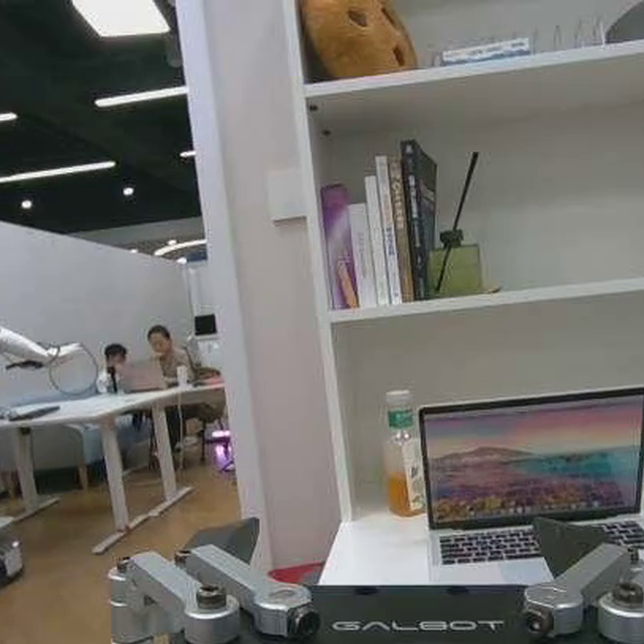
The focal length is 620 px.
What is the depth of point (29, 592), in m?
2.827
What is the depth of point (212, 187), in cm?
121.0
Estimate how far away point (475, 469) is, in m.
0.854
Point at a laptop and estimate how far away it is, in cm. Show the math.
Pixel: (538, 475)
Endpoints: (427, 497), (642, 479)
Apparent size = sqrt((642 - 427)**2 + (497 - 479)**2) = 216 px
True size ~ 29.6 cm
Distance from the camera = focal length * true size / apparent size = 620 * 29.6 / 216 = 85.0 cm
